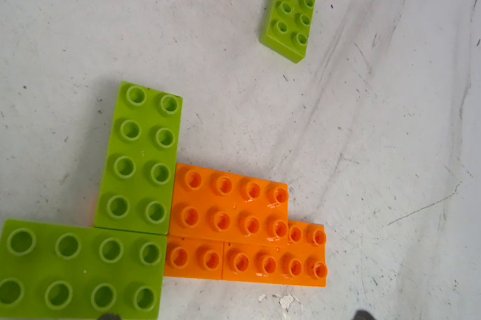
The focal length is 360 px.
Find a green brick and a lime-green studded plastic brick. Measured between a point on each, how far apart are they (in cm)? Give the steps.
Green brick: at (137, 186), depth: about 15.6 cm
Lime-green studded plastic brick: at (65, 271), depth: about 13.6 cm
Offset in the image plane: about 3.5 cm
Depth offset = 15.6 - 13.6 = 2.0 cm
Total distance = sqrt(offset in the image plane^2 + depth offset^2) = sqrt(3.5^2 + 2.0^2) = 4.0 cm
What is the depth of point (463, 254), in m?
0.268
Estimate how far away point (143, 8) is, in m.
0.205
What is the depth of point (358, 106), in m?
0.264
